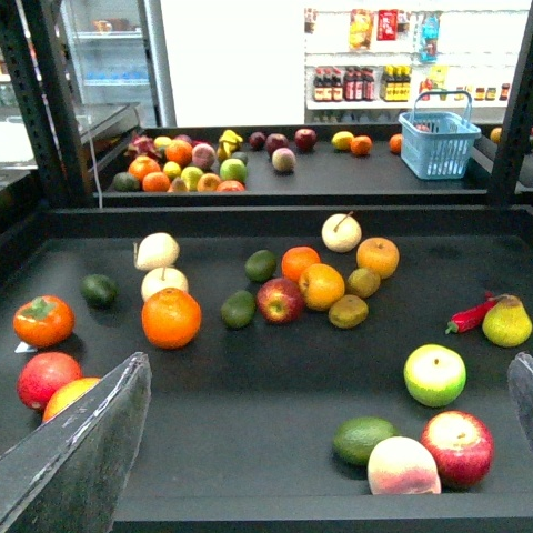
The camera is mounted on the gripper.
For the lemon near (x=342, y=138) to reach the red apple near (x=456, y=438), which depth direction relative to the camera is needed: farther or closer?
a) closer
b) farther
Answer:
a
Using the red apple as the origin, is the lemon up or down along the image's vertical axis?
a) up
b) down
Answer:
a
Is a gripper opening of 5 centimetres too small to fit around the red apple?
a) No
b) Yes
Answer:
b
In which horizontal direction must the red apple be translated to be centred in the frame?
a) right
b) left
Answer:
b
